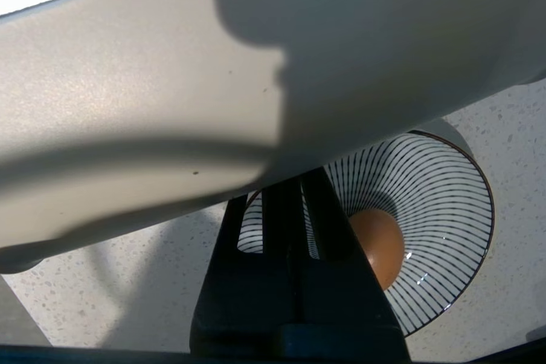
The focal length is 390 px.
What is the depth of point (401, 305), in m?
0.287
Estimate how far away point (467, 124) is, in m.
0.252
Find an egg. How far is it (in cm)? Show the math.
Position in the image: (373, 222)
Endpoints: (366, 210), (398, 274)
Size in pixels = √((398 − 366)² + (274 − 210)²) = 72 px
Real size ≈ 4.2 cm
Distance = focal length × real size ÷ size in pixels = 390 × 4.2 ÷ 72 = 22.8 cm
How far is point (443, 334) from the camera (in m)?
0.338
